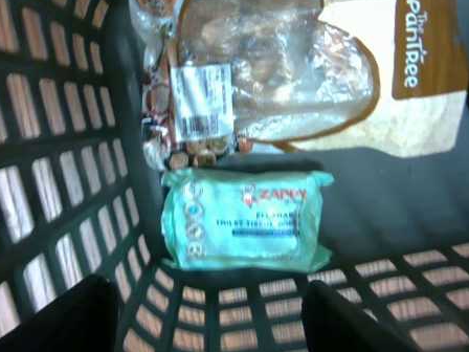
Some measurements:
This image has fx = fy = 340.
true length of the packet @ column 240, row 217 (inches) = 4.5
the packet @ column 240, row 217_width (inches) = 2.6
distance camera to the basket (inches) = 4.9
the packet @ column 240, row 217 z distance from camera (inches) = 9.5
